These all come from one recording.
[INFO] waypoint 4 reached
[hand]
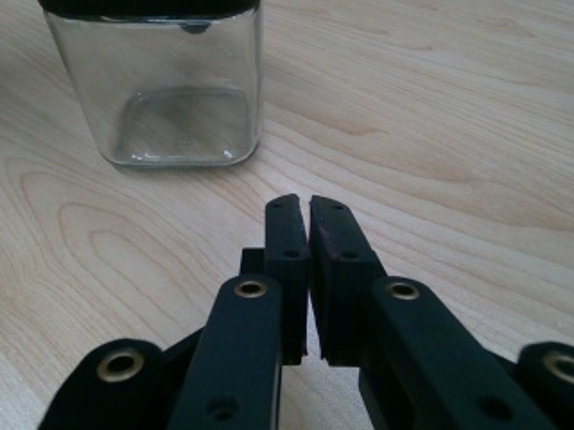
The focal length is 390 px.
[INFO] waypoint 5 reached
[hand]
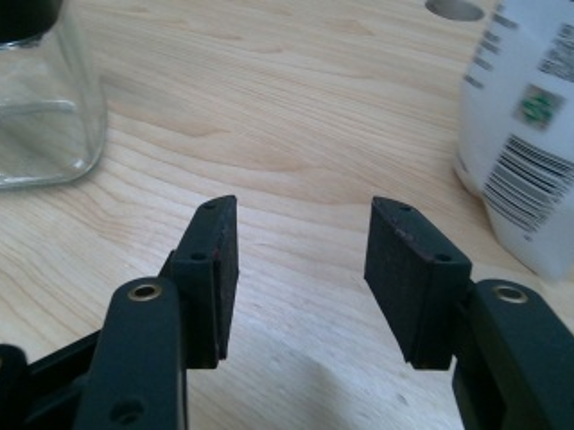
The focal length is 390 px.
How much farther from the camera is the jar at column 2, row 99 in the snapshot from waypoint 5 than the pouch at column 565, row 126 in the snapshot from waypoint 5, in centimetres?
8.0

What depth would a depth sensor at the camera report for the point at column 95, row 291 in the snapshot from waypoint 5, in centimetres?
13.9

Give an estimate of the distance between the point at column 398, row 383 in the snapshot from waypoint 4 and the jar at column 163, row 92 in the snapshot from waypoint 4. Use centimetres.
12.2

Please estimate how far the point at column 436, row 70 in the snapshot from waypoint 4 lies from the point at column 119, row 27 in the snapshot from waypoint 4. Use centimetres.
18.6

